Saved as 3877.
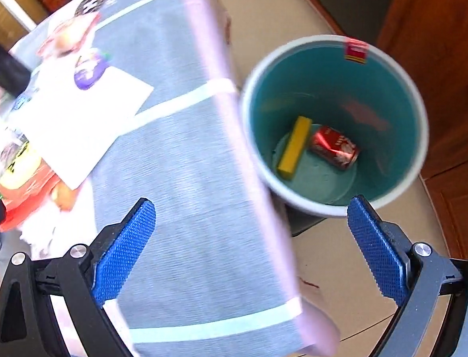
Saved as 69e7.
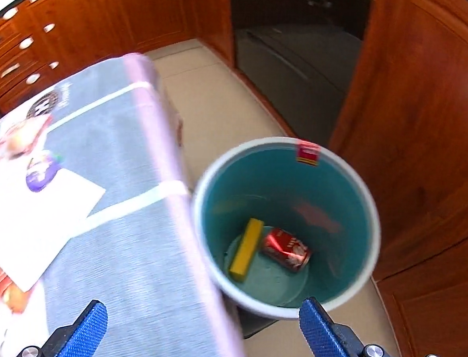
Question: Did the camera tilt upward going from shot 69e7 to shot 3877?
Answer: No

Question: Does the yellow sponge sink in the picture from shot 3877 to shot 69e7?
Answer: Yes

